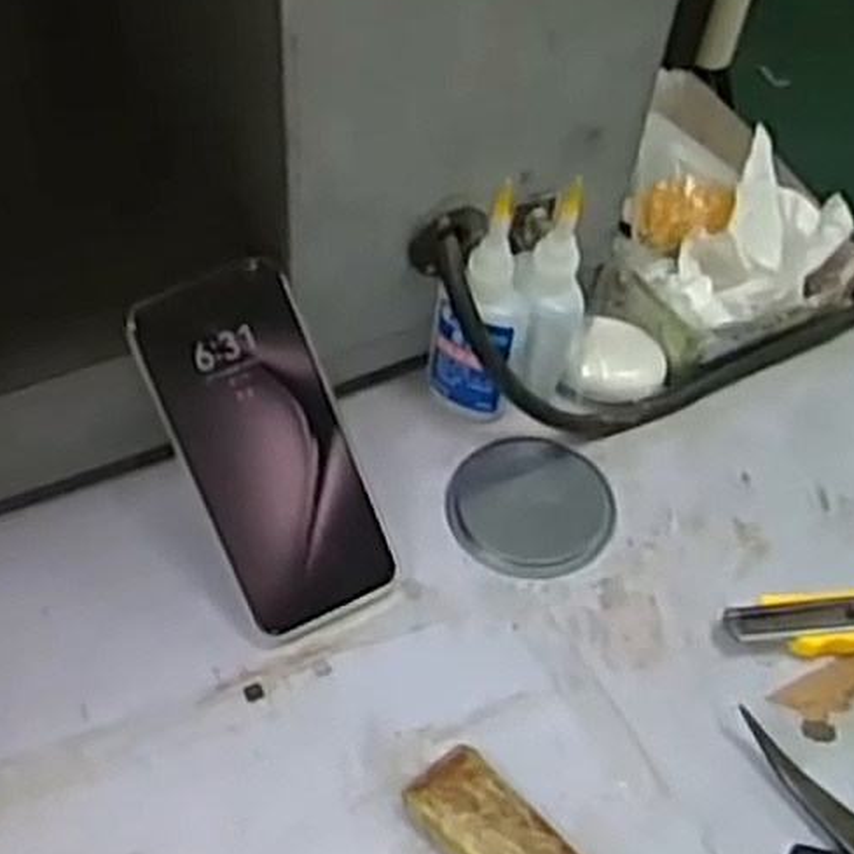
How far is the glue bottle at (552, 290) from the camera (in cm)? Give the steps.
Edge pixels: (558, 196), (554, 398)
True span ≈ 9.8 cm
Span in the image = √((558 - 554)² + (398 - 196)²) = 202 px
Focal length ≈ 1250 px
Depth = focal length × true span / span in the image = 1250 × 9.8 / 202 = 60.6 cm
